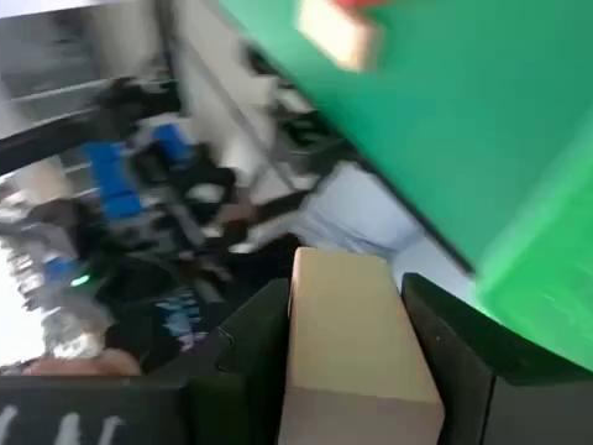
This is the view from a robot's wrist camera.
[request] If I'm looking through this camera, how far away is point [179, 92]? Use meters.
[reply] Maybe 0.712 m.
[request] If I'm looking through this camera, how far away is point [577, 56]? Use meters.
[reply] Maybe 0.153 m.
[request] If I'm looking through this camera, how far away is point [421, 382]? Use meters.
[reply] Maybe 0.072 m.
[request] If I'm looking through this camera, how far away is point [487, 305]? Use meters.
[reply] Maybe 0.167 m.
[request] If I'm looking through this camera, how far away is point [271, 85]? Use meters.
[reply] Maybe 0.391 m.
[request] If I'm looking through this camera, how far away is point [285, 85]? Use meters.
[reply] Maybe 0.362 m.
